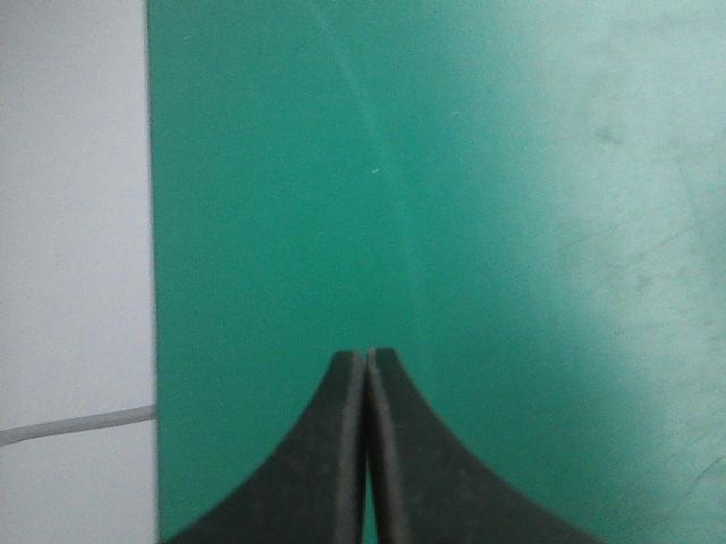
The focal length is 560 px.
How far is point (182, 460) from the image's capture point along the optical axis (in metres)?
0.393

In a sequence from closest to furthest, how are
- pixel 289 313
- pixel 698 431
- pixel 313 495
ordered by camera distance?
1. pixel 313 495
2. pixel 698 431
3. pixel 289 313

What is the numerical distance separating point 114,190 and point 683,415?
16.75 inches

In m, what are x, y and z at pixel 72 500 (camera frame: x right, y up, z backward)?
(-0.215, -0.193, -0.426)

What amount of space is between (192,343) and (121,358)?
0.215 feet

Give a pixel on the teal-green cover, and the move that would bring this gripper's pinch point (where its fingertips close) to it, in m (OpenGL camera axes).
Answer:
[454, 169], offset (0.059, 0.079, -0.232)

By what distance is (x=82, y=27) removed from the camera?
51.4 centimetres

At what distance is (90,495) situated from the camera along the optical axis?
1.378 ft

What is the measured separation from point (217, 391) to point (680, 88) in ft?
1.120

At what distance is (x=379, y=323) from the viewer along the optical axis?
0.354 m

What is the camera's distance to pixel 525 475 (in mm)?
306

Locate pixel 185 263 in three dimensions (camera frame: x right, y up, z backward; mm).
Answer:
(-130, -15, -423)

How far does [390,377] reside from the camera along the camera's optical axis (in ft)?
0.332

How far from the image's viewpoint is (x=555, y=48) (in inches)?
13.39

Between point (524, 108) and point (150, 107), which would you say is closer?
point (524, 108)

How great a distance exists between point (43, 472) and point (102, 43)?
1.184 feet

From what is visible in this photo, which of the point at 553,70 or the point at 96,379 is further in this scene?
the point at 96,379

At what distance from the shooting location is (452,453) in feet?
0.254
